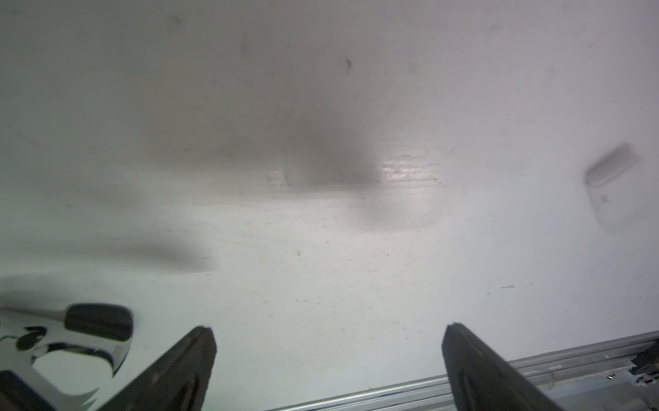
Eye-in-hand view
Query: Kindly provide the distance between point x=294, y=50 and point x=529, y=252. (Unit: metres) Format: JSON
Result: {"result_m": 0.166}
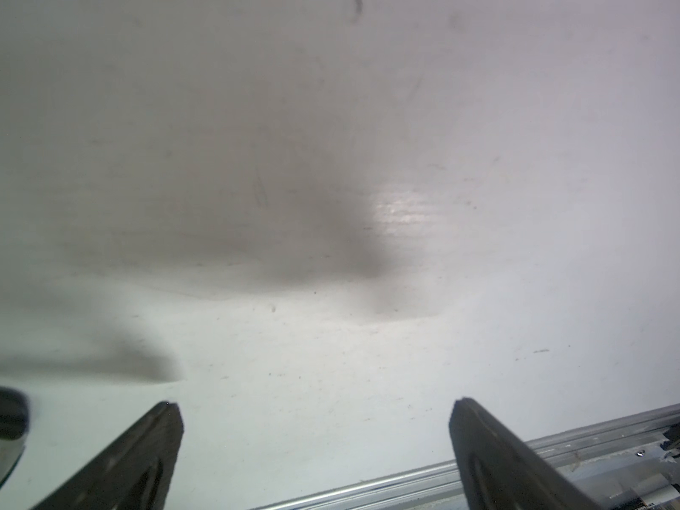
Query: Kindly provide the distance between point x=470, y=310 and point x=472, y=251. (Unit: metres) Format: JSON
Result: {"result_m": 0.030}
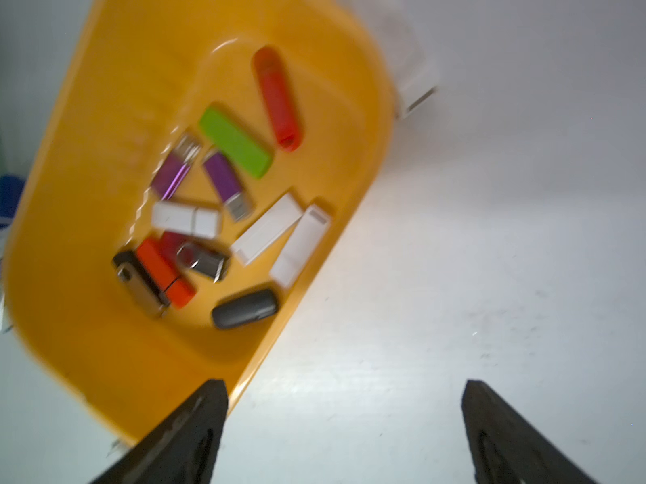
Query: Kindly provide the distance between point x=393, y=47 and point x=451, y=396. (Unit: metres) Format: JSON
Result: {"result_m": 0.203}
